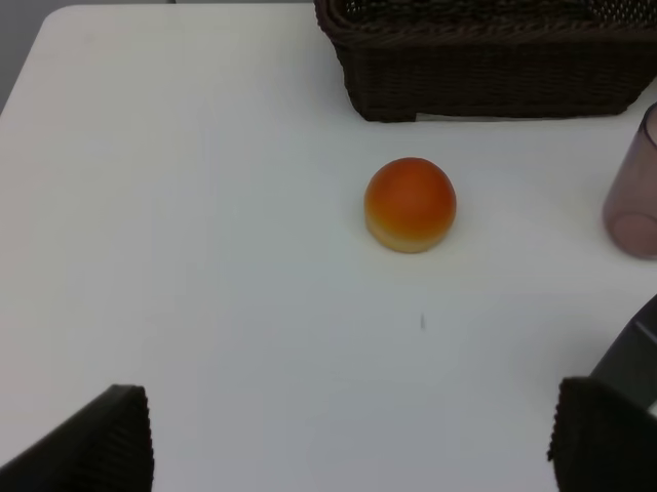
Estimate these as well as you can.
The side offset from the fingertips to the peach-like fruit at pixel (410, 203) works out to 0.050 m right.
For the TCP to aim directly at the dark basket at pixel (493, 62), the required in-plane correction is 0.117 m right and 0.023 m up.
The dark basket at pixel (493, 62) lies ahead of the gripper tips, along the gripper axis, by 0.378 m.
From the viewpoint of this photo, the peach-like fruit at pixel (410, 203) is 0.424 m away.
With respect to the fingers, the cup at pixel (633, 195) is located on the right.
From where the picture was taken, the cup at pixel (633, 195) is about 0.411 m away.
